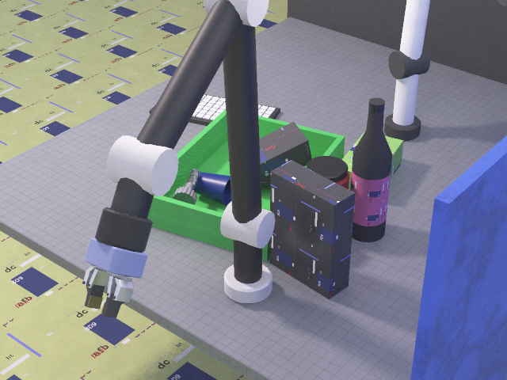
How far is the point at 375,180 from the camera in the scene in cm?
174.6

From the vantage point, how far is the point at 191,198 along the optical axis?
183.6 cm

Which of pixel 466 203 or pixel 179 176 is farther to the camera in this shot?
pixel 179 176

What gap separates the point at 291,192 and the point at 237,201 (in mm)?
120

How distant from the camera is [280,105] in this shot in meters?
2.31

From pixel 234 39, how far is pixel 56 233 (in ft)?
2.26

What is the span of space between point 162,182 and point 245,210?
0.34 meters

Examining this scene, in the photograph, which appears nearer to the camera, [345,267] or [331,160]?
[345,267]

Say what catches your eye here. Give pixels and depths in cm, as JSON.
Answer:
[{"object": "box", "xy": [283, 150], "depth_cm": 191.8}, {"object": "bolt", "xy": [187, 191], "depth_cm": 183.8}]

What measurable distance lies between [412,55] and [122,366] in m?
1.21

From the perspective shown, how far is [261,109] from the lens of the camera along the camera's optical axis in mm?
2259

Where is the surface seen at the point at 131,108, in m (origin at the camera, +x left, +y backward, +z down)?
(0.309, -2.298, -0.206)

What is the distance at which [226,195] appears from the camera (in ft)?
6.40

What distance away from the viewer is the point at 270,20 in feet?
15.20

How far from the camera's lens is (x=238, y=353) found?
1.56 meters

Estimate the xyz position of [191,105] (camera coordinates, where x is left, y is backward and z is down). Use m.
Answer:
(0.088, -1.283, -0.120)

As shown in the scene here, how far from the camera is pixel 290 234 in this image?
1688 mm

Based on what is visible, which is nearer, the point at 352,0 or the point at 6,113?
the point at 352,0
